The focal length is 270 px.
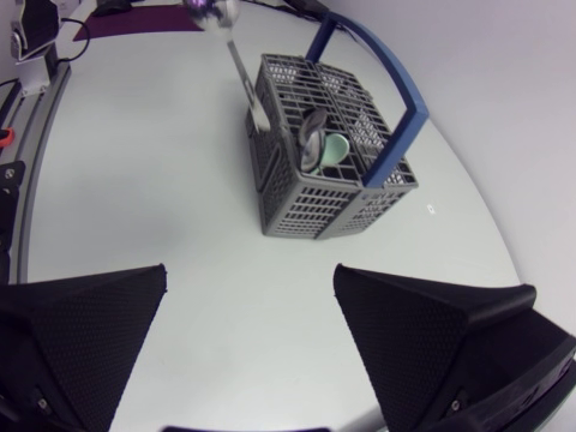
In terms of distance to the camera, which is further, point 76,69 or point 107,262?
point 76,69

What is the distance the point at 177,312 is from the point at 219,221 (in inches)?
4.57

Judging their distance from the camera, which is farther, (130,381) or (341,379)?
(341,379)

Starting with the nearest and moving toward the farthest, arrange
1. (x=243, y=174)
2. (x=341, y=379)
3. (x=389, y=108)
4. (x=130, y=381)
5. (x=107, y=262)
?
(x=130, y=381) < (x=107, y=262) < (x=341, y=379) < (x=243, y=174) < (x=389, y=108)

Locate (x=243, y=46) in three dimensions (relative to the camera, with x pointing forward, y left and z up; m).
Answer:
(0.554, 0.097, 0.404)

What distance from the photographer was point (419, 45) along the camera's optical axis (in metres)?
0.637

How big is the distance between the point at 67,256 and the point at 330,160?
288 mm

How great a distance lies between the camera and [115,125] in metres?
0.325

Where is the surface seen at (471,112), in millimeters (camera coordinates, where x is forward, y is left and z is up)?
(565, -495, 260)

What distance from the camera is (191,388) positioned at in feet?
0.687

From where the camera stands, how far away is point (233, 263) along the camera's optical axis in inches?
11.40

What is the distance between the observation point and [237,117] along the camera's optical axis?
409mm

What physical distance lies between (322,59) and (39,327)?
0.763 metres

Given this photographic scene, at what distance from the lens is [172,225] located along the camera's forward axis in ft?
0.938

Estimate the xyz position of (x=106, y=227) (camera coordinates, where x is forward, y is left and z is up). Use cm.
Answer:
(25.4, 20.0, -1.5)

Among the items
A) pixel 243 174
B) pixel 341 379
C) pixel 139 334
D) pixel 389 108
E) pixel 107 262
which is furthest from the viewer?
pixel 389 108

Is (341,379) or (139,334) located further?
(341,379)

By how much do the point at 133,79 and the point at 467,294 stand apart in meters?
0.527

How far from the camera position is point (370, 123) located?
0.989 feet

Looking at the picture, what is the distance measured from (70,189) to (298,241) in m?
0.295

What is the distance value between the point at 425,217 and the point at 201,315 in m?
0.392

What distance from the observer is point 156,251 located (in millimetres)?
265

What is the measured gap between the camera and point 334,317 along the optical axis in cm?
29.6
